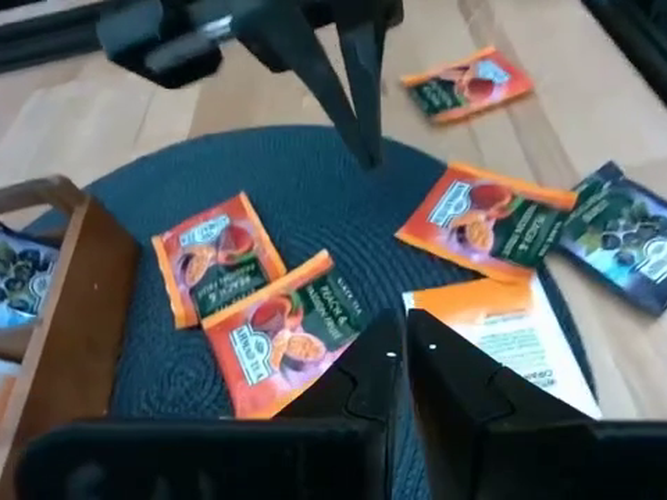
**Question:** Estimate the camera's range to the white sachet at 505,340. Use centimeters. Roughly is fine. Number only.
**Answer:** 20

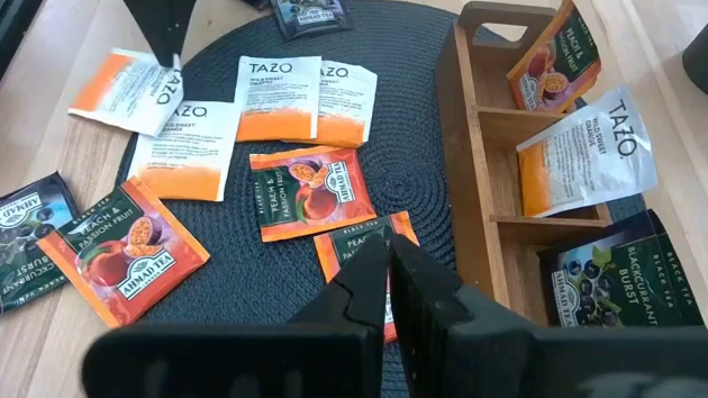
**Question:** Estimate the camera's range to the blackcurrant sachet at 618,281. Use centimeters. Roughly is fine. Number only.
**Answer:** 18

